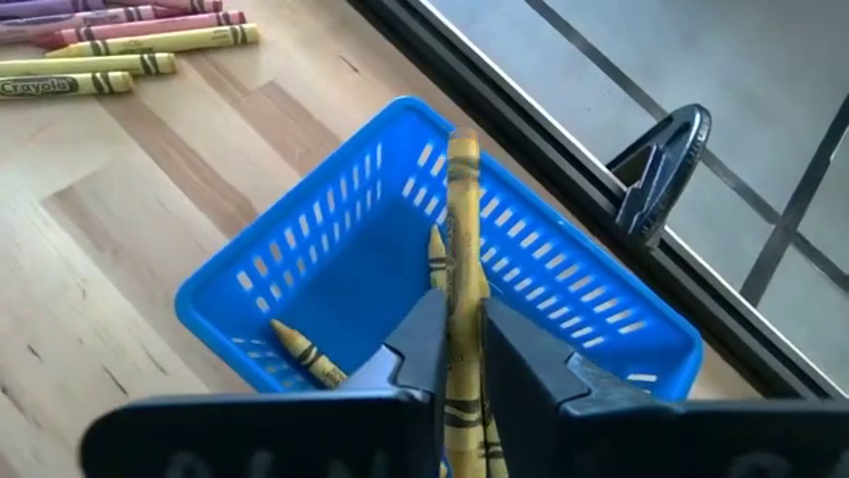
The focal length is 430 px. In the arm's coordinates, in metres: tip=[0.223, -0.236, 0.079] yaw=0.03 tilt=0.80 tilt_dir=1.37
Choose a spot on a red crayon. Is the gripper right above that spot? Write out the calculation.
Red crayon: at (72, 35)
Where the gripper would land: (408, 361)
Gap right in the image ~ -0.165 m
Gap up in the image ~ 0.139 m
Image right, in the arm's axes = (cos(yaw), sin(yaw)) = (cos(0.03), sin(0.03)) = (1.000, 0.030)
Image up, in the arm's axes = (-sin(yaw), cos(yaw)) = (-0.030, 1.000)
Move = gap right * image right + gap up * image up = -0.165 * (1.000, 0.030) + 0.139 * (-0.030, 1.000) = (-0.169, 0.134) m
Goal = tip + move = (0.223, -0.236) + (-0.169, 0.134) = (0.054, -0.102) m
Distance to move = sqrt((-0.169)**2 + 0.134**2) = 0.216 m
Lined up (within 0.02 m)? 0.216 >= 0.02, so no
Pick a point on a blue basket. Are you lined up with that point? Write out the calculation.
Blue basket: at (323, 270)
Where the gripper would land: (408, 361)
Gap right in the image ~ -0.041 m
Gap up in the image ~ 0.037 m
Image right, in the arm's axes = (cos(yaw), sin(yaw)) = (cos(0.03), sin(0.03)) = (1.000, 0.030)
Image up, in the arm's axes = (-sin(yaw), cos(yaw)) = (-0.030, 1.000)
Move = gap right * image right + gap up * image up = -0.041 * (1.000, 0.030) + 0.037 * (-0.030, 1.000) = (-0.042, 0.036) m
Goal = tip + move = (0.223, -0.236) + (-0.042, 0.036) = (0.181, -0.200) m
Distance to move = sqrt((-0.042)**2 + 0.036**2) = 0.055 m
Lined up (within 0.02 m)? 0.055 >= 0.02, so no
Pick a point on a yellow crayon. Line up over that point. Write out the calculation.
Yellow crayon: at (228, 35)
Where the gripper would land: (408, 361)
Gap right in the image ~ -0.100 m
Gap up in the image ~ 0.156 m
Image right, in the arm's axes = (cos(yaw), sin(yaw)) = (cos(0.03), sin(0.03)) = (1.000, 0.030)
Image up, in the arm's axes = (-sin(yaw), cos(yaw)) = (-0.030, 1.000)
Move = gap right * image right + gap up * image up = -0.100 * (1.000, 0.030) + 0.156 * (-0.030, 1.000) = (-0.105, 0.153) m
Goal = tip + move = (0.223, -0.236) + (-0.105, 0.153) = (0.118, -0.083) m
Distance to move = sqrt((-0.105)**2 + 0.153**2) = 0.186 m
Lined up to begin with (within 0.02 m)? 0.186 >= 0.02, so no
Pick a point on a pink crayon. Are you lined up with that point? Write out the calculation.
Pink crayon: at (19, 31)
Where the gripper would land: (408, 361)
Gap right in the image ~ -0.184 m
Gap up in the image ~ 0.135 m
Image right, in the arm's axes = (cos(yaw), sin(yaw)) = (cos(0.03), sin(0.03)) = (1.000, 0.030)
Image up, in the arm's axes = (-sin(yaw), cos(yaw)) = (-0.030, 1.000)
Move = gap right * image right + gap up * image up = -0.184 * (1.000, 0.030) + 0.135 * (-0.030, 1.000) = (-0.188, 0.129) m
Goal = tip + move = (0.223, -0.236) + (-0.188, 0.129) = (0.035, -0.107) m
Distance to move = sqrt((-0.188)**2 + 0.129**2) = 0.228 m
Lined up (within 0.02 m)? 0.228 >= 0.02, so no
